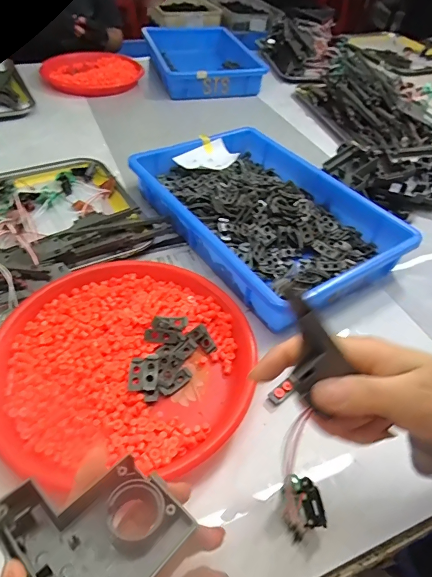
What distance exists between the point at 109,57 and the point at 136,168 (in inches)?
26.81

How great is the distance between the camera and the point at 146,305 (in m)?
0.44

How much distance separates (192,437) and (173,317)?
13.4 centimetres

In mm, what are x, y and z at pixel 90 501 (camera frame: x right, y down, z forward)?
(-74, 125, 227)

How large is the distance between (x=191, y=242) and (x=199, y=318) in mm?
132

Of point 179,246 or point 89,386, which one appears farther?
point 179,246

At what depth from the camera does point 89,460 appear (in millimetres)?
239

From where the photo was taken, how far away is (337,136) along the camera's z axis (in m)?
0.83

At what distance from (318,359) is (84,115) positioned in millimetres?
840

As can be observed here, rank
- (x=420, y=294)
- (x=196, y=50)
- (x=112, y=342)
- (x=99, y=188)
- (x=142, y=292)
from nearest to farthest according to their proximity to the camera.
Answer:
1. (x=112, y=342)
2. (x=142, y=292)
3. (x=420, y=294)
4. (x=99, y=188)
5. (x=196, y=50)

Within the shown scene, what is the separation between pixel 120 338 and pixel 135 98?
74.5 centimetres

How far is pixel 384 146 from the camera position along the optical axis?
2.557ft

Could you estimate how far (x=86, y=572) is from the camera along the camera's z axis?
0.655 feet

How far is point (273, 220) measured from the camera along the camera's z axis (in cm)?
54.9

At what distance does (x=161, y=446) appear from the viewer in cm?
33.9

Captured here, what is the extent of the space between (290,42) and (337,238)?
31.70 inches

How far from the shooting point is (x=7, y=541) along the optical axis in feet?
0.64

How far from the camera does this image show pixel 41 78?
0.93 meters

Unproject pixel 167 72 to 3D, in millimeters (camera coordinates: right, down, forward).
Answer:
(-113, -508, 907)

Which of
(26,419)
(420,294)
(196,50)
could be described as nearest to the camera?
(26,419)

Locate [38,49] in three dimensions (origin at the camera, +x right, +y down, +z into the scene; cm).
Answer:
(-57.9, -78.0, 125.6)

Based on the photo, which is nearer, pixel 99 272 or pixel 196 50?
pixel 99 272

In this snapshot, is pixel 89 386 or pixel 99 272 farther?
pixel 99 272
